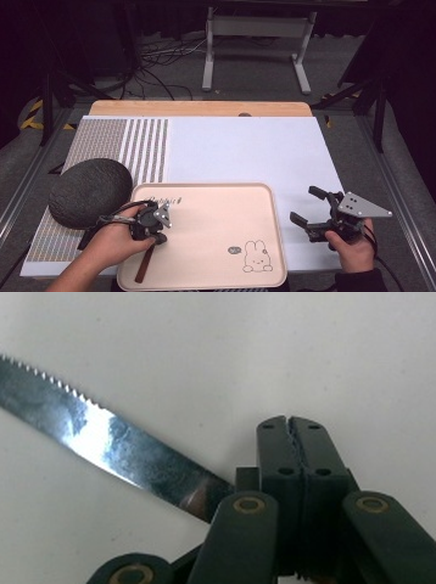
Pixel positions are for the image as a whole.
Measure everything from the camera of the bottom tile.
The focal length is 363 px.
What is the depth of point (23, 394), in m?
0.10
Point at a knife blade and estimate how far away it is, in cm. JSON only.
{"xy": [84, 434], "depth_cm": 10.6}
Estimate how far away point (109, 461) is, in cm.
10.6
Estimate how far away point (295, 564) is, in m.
0.08
